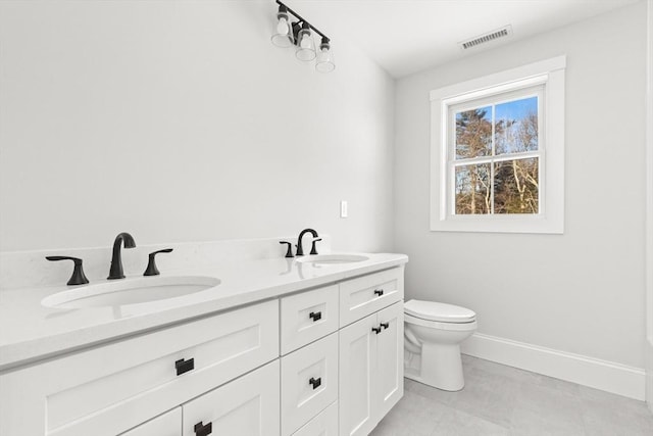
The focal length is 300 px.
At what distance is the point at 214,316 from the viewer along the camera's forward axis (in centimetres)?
74

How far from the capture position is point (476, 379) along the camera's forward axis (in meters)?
2.03

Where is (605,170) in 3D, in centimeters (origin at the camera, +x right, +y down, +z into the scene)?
(179, -31, 193)

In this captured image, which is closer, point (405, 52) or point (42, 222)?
point (42, 222)

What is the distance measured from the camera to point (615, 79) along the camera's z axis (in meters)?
1.90

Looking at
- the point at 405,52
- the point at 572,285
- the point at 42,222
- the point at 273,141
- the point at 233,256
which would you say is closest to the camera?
the point at 42,222

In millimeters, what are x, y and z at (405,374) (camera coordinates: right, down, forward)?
(549, 1084, 2082)

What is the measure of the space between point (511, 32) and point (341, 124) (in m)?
1.37

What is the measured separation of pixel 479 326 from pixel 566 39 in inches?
84.8

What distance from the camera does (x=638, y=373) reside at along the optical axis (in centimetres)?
180

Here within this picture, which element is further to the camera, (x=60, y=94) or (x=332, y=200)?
(x=332, y=200)

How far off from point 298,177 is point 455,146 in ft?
5.24

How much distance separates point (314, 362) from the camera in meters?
1.05

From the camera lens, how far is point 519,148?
2.34m

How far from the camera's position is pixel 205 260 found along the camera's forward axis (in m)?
1.30

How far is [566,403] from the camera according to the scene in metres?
1.75

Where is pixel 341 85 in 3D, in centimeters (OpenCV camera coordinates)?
(11, -96, 216)

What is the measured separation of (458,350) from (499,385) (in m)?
0.36

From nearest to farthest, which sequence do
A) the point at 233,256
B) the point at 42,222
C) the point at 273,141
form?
the point at 42,222 < the point at 233,256 < the point at 273,141

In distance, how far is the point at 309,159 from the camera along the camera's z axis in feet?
6.22

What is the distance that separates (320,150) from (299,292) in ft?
3.95

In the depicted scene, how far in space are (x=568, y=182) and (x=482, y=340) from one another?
4.31 feet

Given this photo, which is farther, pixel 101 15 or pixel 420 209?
pixel 420 209
